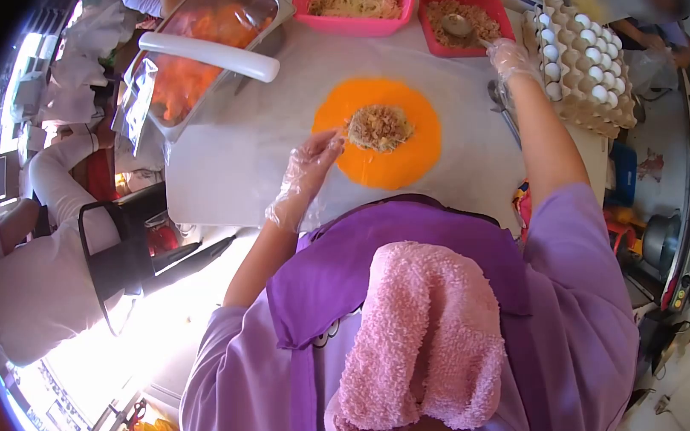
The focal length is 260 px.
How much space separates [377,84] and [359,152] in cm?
14.8

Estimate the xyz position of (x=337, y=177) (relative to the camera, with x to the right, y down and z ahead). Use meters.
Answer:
(-0.016, -0.077, 0.522)

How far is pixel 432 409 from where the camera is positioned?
0.098m

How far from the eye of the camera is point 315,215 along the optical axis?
436 mm

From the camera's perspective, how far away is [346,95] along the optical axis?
493 millimetres

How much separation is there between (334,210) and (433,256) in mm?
423

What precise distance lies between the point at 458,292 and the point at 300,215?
0.296 metres

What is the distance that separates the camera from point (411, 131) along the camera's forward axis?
1.599 feet

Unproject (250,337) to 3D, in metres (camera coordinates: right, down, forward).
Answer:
(-0.083, 0.102, 0.194)

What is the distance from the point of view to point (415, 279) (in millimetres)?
114

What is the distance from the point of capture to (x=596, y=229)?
178mm

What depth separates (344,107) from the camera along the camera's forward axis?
1.633ft

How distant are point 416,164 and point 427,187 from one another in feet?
0.177

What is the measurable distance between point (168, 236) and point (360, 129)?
134.8 centimetres

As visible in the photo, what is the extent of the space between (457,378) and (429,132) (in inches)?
18.99

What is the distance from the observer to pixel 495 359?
0.322 ft

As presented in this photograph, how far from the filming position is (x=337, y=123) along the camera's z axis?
50.1 cm

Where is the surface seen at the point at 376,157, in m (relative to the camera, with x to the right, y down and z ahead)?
(0.061, -0.116, 0.513)
